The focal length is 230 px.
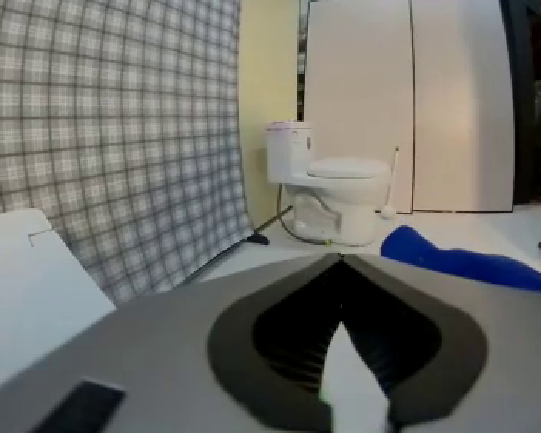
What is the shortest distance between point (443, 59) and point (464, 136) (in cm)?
51.6

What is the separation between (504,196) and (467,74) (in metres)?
0.83

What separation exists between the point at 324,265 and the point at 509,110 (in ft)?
5.50

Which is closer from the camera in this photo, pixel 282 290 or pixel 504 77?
pixel 282 290

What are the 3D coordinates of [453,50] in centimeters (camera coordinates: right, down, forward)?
(109.6, -96.2, 86.6)

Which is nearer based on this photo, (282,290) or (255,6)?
(282,290)

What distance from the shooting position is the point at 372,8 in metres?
1.01

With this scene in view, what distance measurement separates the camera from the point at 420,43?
3.117 feet

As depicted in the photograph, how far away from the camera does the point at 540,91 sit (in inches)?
27.33

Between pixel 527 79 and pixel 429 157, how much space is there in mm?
848

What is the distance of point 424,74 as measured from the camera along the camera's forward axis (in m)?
1.01

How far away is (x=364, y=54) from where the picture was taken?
112.9 cm

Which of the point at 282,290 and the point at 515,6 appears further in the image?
the point at 515,6

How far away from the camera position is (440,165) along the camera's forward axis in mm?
1150

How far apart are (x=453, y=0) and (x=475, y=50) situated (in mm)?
382

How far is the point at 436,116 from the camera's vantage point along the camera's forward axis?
1063 millimetres

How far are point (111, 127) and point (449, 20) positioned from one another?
182.0 cm

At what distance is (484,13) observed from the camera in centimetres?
66.2

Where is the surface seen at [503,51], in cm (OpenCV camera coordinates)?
(140.1, -92.0, 70.7)

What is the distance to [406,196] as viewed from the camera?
130.1cm

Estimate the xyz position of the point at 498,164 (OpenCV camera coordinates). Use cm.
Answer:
(137.1, -22.6, 97.1)
